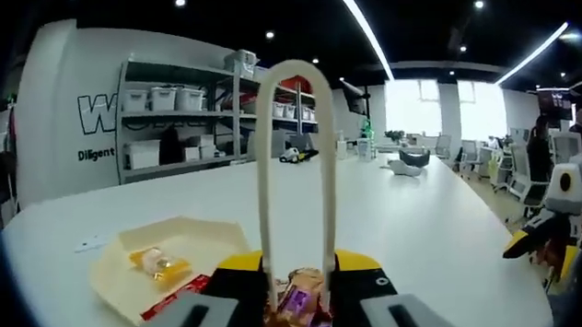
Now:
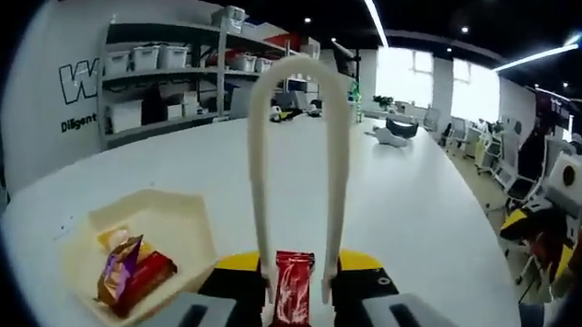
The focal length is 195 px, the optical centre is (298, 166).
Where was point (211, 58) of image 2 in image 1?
[226, 102]
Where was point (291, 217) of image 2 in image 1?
[320, 241]
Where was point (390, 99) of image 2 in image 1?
[402, 133]
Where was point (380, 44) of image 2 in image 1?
[386, 78]
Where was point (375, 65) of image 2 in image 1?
[384, 101]
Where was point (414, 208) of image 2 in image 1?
[432, 225]
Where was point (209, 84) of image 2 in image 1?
[225, 128]
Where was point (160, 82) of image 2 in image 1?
[177, 124]
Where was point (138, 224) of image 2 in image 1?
[172, 247]
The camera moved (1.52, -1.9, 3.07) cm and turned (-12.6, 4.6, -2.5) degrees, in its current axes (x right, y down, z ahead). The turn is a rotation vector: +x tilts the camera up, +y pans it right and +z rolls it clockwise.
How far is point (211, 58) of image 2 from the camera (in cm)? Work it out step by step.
Match in image 1: (226, 102)
Lens distortion: too large to triangulate
Estimated depth ≈ 214.2 cm
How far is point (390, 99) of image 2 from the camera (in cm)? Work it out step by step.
Match in image 1: (402, 133)
Lens distortion: too large to triangulate
Estimated depth ≈ 336.1 cm
